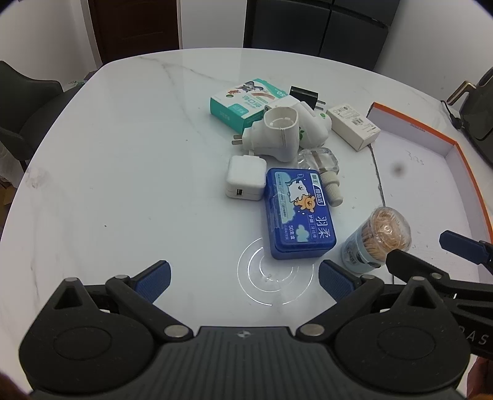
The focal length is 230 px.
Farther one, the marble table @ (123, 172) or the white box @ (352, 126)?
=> the white box
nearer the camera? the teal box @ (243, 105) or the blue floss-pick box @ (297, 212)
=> the blue floss-pick box
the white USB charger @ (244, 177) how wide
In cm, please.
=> 3.8 cm
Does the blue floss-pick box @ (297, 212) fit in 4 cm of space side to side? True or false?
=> false
